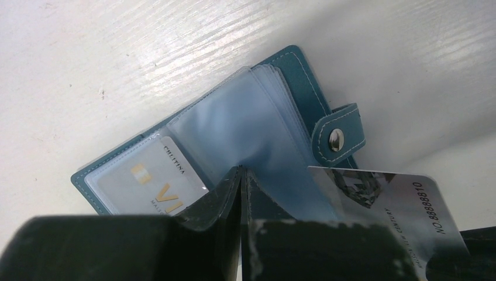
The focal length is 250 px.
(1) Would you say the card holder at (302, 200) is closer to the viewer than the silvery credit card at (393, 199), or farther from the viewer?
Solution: Farther
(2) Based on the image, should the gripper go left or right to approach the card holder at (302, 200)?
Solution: Right
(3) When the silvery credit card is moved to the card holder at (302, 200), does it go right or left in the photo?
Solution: Left
